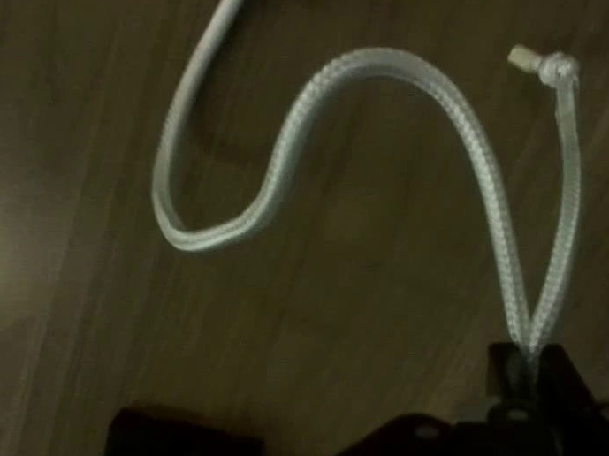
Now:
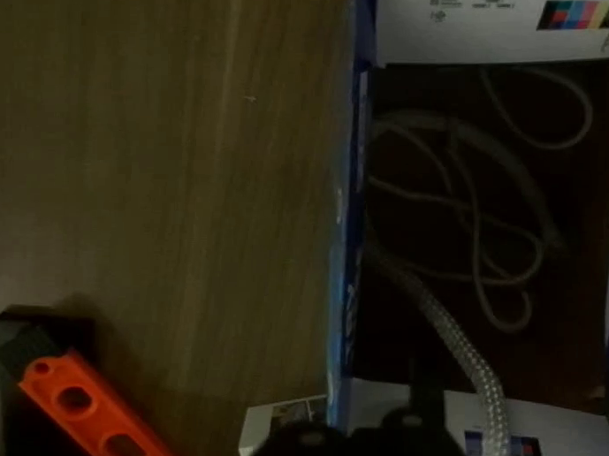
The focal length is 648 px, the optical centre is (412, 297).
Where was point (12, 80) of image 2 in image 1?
[254, 40]
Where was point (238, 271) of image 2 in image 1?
hidden
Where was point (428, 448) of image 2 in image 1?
on the gripper
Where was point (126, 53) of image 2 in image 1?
[464, 33]
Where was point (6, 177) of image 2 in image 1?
[194, 200]
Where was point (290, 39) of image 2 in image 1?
out of view
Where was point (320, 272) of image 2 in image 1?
out of view
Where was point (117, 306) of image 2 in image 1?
[308, 427]
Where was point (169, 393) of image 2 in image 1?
out of view
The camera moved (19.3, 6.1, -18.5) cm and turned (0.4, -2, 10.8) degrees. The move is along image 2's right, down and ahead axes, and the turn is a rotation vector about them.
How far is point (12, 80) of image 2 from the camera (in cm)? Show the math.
Same point in image 1: (254, 40)
Lens distortion: small
Without the rotation = (254, 40) rotated by (-0.4, 2, -10.8) degrees = (234, 79)
Parallax in x = 234 - 12 = 222 px
Pixels from centre = 234 - 412 = -178 px
Depth = (focal length × move right - pixels from centre × move ahead) / parallax = (648 × 19.3 - (-178) × (-18.5)) / 222 = (12506.4 - 3293) / 222 = 9213.4 / 222 = 41.5 cm
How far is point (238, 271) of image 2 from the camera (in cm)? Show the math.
Same point in image 1: hidden, so can't triangulate
Depth ≈ 48.0 cm
